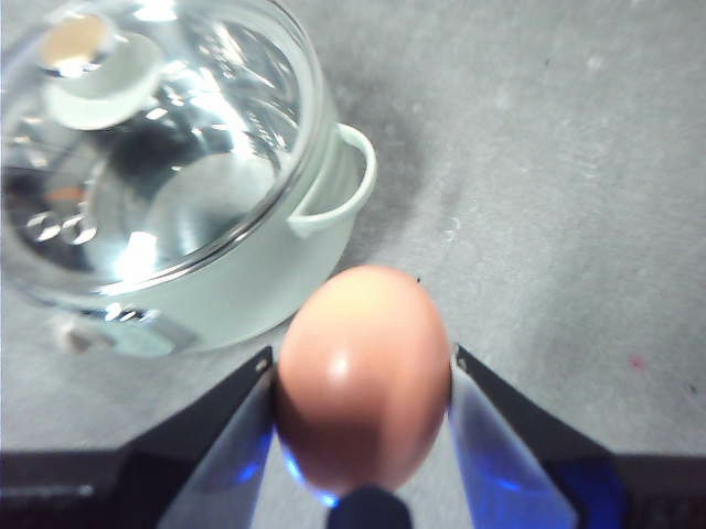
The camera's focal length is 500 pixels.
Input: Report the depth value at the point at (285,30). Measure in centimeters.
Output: 32.2 centimeters.
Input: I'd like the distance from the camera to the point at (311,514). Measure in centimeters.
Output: 33.4 centimeters.
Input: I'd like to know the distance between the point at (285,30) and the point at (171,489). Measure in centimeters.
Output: 31.1 centimeters.
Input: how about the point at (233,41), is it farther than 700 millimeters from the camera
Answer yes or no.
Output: No.
